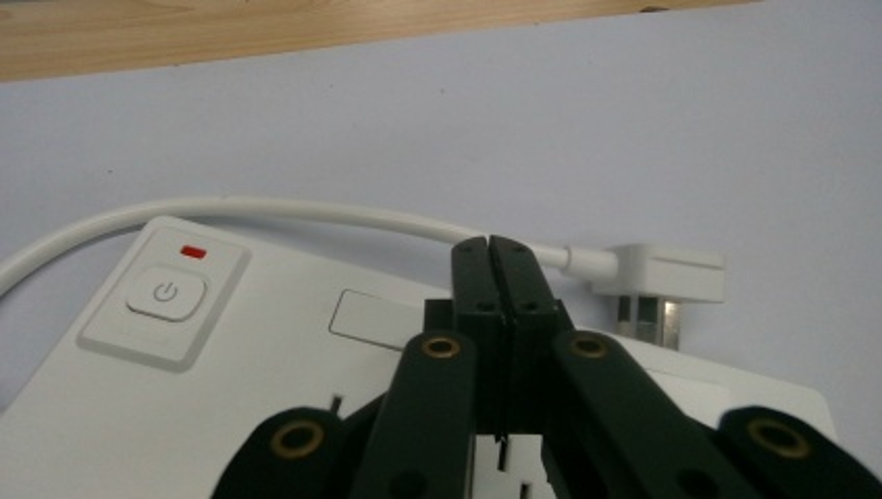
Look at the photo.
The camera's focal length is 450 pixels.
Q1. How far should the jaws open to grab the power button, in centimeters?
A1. 1.8

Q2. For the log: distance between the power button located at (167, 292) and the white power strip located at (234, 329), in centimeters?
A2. 2.0

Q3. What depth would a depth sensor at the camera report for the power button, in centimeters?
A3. 11.9

